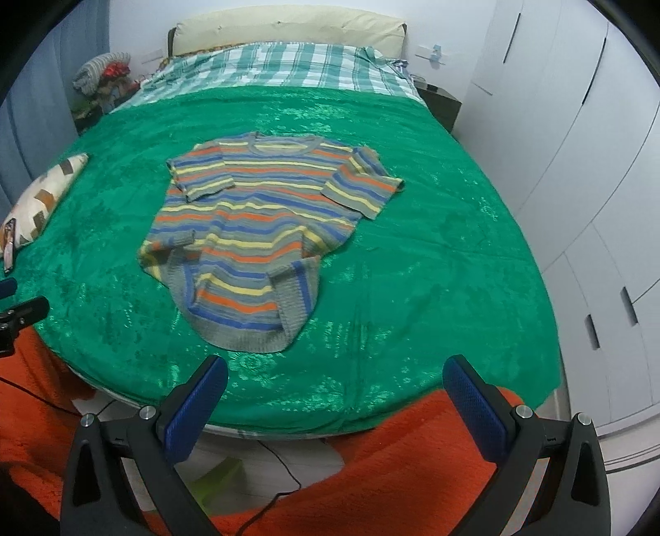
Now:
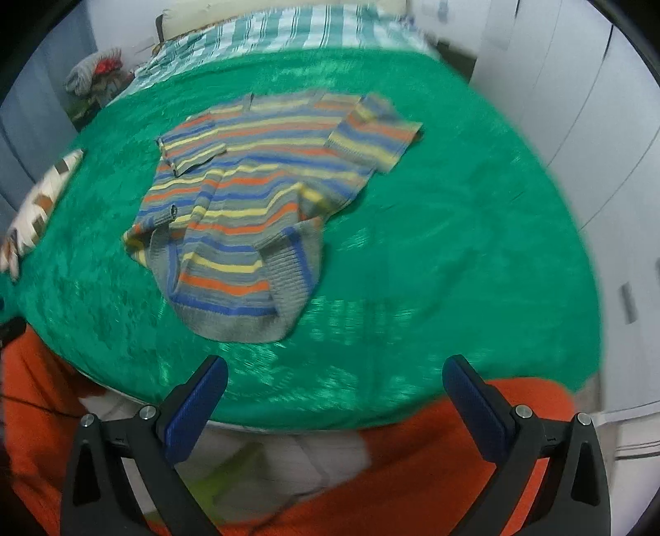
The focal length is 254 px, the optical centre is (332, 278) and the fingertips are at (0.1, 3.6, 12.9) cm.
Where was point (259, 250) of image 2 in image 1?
[269, 278]
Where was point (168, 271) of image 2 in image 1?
[185, 287]
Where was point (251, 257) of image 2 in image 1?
[260, 283]
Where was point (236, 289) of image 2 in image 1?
[246, 308]
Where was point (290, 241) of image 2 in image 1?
[296, 272]
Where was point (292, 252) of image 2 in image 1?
[297, 281]
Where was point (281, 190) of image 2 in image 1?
[287, 230]
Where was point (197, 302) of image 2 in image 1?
[213, 315]
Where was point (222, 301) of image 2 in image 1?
[234, 317]
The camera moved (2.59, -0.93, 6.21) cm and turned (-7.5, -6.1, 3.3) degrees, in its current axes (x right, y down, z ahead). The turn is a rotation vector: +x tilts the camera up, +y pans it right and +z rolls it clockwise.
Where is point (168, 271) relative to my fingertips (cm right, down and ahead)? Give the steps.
Match in image 1: (185, 287)
Lens distortion: too large to triangulate
Depth by eye ≈ 24.1 cm
Right of the camera ≈ -18.4 cm
Down from the camera ≈ -0.8 cm
Offset = (right, down, depth) − fingertips = (-18.4, -0.8, 24.1) − (0.1, 3.6, 12.9) = (-18.5, -4.4, 11.2) cm
Between the fingers? no
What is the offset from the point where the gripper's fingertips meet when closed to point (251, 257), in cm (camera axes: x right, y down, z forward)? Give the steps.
Match in image 1: (260, 283)
Lens distortion: small
Corrected for the turn = (260, 283) rotated by (7.5, 6.1, -3.3) degrees = (288, 253)
Parallax in x = 288 − 251 = 37 px
Pixels from centre = 288 − 332 = -44 px
Depth = (focal length × move right − pixels from centre × move ahead) ÷ parallax = (254 × 2.59 − (-44) × 6.21) ÷ 37 = (657.86 − (-273.24)) ÷ 37 = 931.1 ÷ 37 = 25.2 cm
Right of the camera ≈ -8.4 cm
Down from the camera ≈ -2.2 cm
Offset = (right, down, depth) − fingertips = (-8.4, -2.2, 25.2) − (0.1, 3.6, 12.9) = (-8.5, -5.8, 12.3) cm
Between the fingers? no
